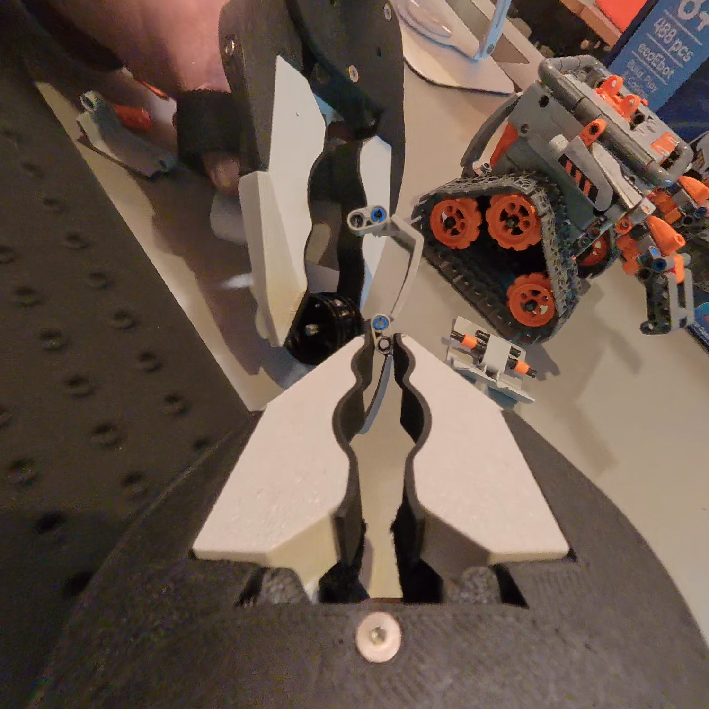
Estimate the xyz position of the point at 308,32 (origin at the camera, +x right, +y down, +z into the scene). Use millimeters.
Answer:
(-15, -115, 146)

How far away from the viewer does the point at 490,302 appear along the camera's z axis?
0.882 feet

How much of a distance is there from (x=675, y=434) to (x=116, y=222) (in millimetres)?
385

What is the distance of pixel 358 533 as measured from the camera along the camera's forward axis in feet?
0.261

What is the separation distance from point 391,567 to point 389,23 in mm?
246

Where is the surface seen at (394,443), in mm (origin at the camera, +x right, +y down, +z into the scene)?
(22, 48, 196)

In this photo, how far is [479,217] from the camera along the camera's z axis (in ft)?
0.831

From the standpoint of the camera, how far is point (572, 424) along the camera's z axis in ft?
0.795

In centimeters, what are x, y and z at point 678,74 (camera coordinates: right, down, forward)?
(25.9, -22.0, 29.4)

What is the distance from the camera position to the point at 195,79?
16.4 centimetres

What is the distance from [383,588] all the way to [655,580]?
5.10 inches

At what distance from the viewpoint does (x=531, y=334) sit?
256mm

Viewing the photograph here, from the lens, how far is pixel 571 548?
60 mm

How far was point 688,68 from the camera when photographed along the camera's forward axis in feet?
0.945

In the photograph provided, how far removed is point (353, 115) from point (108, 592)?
19.3cm

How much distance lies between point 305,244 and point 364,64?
0.279 feet

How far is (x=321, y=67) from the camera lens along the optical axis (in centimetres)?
15.7

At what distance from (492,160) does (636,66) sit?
0.178 metres
